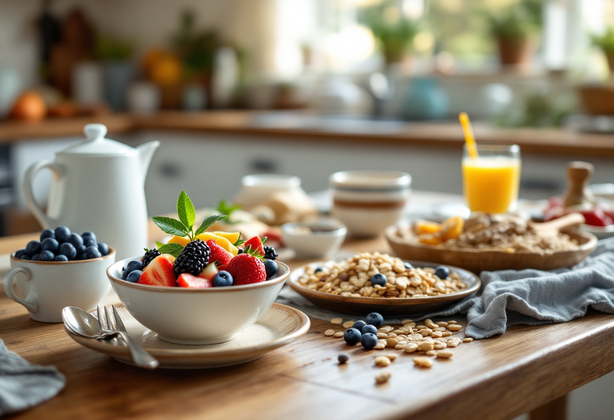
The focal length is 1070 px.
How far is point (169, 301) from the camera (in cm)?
94.9
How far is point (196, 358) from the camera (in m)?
0.937
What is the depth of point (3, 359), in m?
0.957
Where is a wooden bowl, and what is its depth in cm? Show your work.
Pixel: (492, 257)
Endpoints: (393, 249), (592, 251)
Apparent size = √((592 - 393)² + (251 - 249)²) = 199 px
Real size ≈ 23.3 cm
Distance from the camera = focal length · real size / apparent size = 1070 · 23.3 / 199 = 125.3 cm
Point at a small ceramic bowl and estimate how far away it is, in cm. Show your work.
Pixel: (196, 306)
Endpoints: (124, 305), (269, 308)
Apparent size = √((269 - 124)² + (308 - 305)²) = 145 px
Real size ≈ 13.0 cm
Distance from the camera = focal length · real size / apparent size = 1070 · 13.0 / 145 = 95.9 cm
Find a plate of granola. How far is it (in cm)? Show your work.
Pixel: (491, 243)
Endpoints: (386, 238), (594, 247)
Apparent size = √((594 - 386)² + (247 - 238)²) = 208 px
Real size ≈ 24.9 cm
Distance from the camera = focal length · real size / apparent size = 1070 · 24.9 / 208 = 128.1 cm
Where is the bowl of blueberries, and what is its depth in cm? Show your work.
Pixel: (59, 274)
Endpoints: (6, 292), (114, 253)
Apparent size = √((114 - 6)² + (292 - 253)²) = 115 px
Real size ≈ 11.6 cm
Distance from the camera = focal length · real size / apparent size = 1070 · 11.6 / 115 = 107.9 cm
